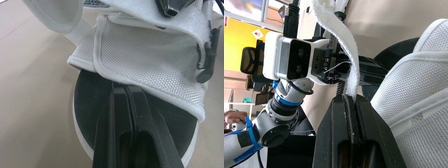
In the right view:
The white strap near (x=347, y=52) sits 8 centimetres from the camera.
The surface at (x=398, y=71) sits 9 centimetres from the camera.
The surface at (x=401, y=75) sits 9 centimetres from the camera.
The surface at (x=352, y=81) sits 9 centimetres from the camera.
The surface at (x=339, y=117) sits 6 centimetres from the camera.
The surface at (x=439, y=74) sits 8 centimetres from the camera.
